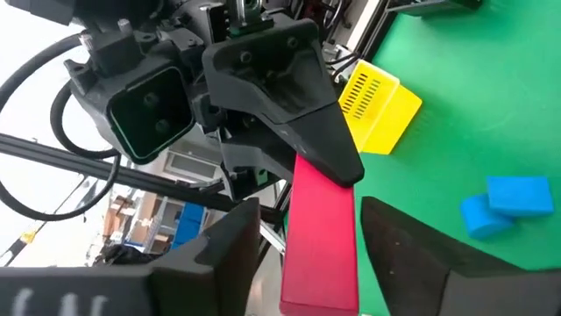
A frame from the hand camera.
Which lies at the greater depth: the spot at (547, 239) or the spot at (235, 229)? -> spot at (547, 239)
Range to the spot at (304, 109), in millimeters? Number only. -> 132
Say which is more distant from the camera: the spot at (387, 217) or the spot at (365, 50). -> spot at (365, 50)
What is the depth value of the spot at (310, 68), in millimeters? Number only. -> 143
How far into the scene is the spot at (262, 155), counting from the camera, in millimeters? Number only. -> 166
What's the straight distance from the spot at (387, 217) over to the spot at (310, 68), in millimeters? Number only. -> 87
